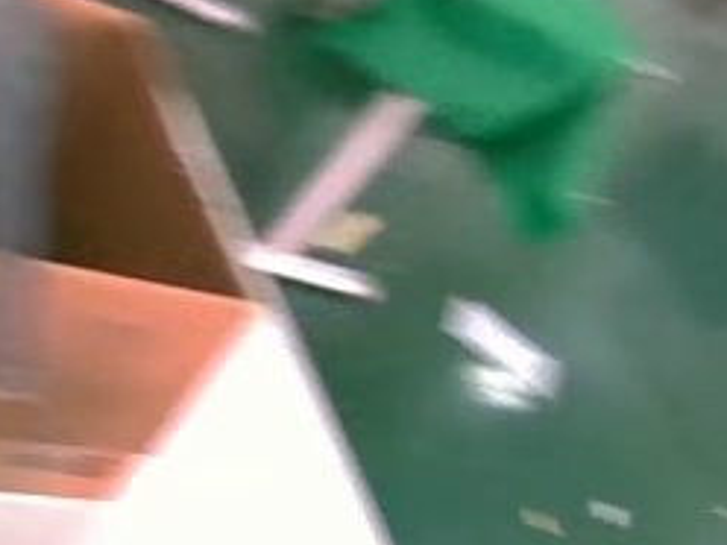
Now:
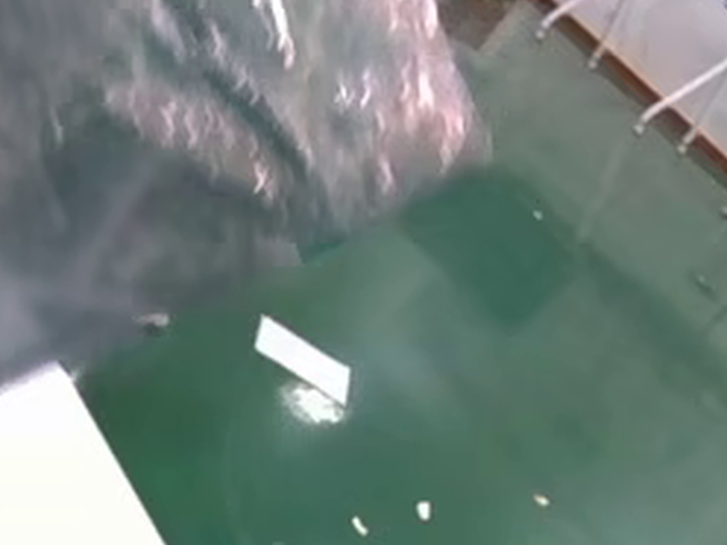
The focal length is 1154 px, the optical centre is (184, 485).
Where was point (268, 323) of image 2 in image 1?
[471, 305]
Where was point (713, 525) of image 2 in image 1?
out of view
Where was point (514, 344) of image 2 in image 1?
[724, 347]
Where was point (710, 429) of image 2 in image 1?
out of view
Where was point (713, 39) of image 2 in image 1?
out of view
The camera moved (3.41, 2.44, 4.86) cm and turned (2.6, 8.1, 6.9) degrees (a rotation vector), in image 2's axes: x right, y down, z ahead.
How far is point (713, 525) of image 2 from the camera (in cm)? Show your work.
Match in image 1: out of view, so can't triangulate
Depth by eye ≈ 329.9 cm
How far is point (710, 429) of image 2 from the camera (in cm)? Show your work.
Match in image 1: out of view, so can't triangulate
Depth by eye ≈ 388.0 cm
